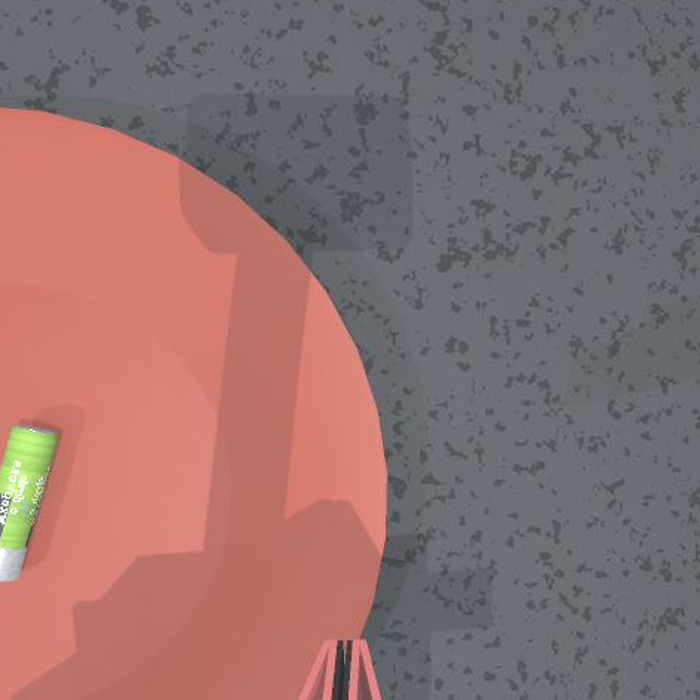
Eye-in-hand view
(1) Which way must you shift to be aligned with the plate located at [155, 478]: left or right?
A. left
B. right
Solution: A
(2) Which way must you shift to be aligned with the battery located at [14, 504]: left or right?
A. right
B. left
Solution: B
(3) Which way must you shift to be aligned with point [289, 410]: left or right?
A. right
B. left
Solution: B
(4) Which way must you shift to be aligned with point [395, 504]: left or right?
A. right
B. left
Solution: A
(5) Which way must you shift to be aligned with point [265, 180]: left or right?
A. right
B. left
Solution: B
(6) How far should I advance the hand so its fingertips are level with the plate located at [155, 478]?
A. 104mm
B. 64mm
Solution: A
